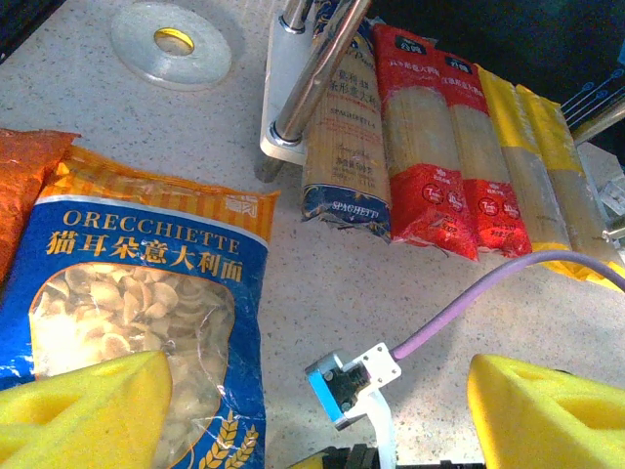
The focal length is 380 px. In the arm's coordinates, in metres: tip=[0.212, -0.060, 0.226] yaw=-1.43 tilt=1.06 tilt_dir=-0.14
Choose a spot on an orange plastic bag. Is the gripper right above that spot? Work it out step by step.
Orange plastic bag: at (24, 185)
Going straight down, the gripper lands at: (189, 418)
Offset right in the picture ≈ -0.128 m
Offset up in the picture ≈ 0.129 m
Picture right, in the arm's axes = (cos(yaw), sin(yaw)) = (cos(-1.43), sin(-1.43)) = (0.140, -0.990)
Picture up, in the arm's axes = (-sin(yaw), cos(yaw)) = (0.990, 0.140)
Move = offset right × picture right + offset up × picture up = -0.128 × (0.140, -0.990) + 0.129 × (0.990, 0.140) = (0.110, 0.145) m
New position = tip + move = (0.212, -0.060) + (0.110, 0.145) = (0.322, 0.085) m
Distance to move = √(0.110² + 0.145²) = 0.182 m
Lined up (within 0.02 m)? 0.182 ≥ 0.02, so no
